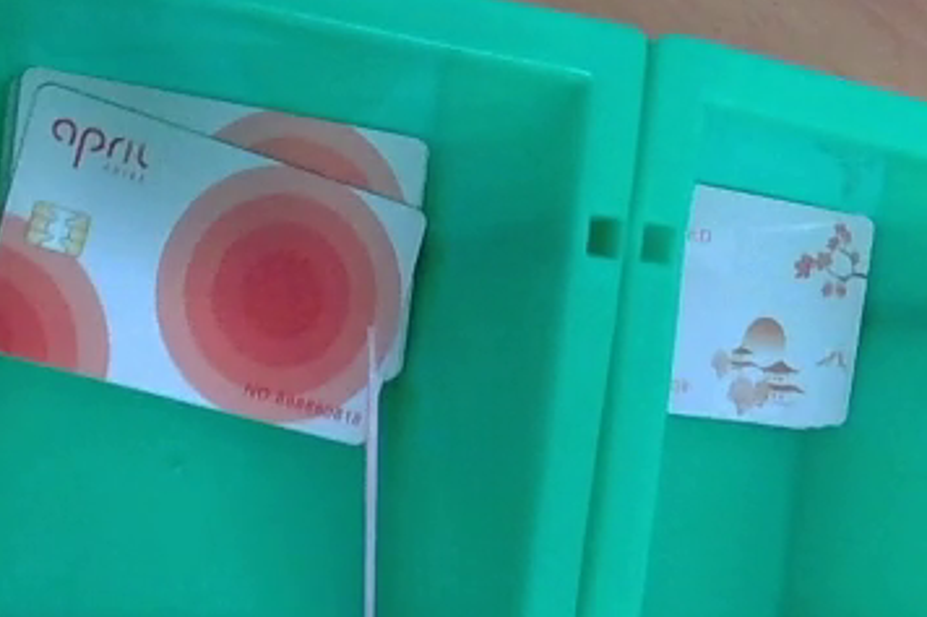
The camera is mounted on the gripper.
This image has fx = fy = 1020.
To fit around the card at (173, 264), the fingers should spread 5.4 centimetres.
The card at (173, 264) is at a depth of 21.1 centimetres.
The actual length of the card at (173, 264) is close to 8.7 centimetres.
